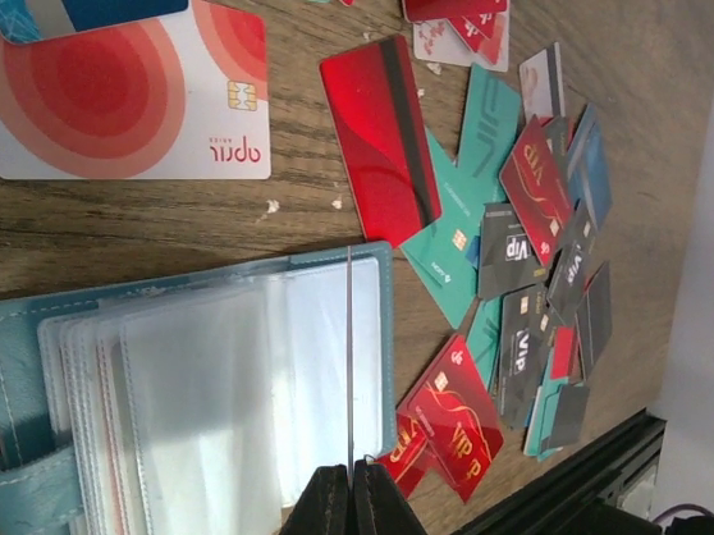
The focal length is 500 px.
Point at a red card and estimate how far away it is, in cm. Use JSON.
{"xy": [370, 83], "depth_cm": 20.9}
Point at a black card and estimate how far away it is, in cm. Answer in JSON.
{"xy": [509, 265], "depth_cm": 31.4}
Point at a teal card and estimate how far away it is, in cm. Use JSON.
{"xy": [491, 105], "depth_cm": 27.4}
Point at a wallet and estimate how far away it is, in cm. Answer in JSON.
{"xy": [168, 410], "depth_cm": 14.3}
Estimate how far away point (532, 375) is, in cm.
36.3
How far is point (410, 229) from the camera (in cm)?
24.1
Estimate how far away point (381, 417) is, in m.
0.241
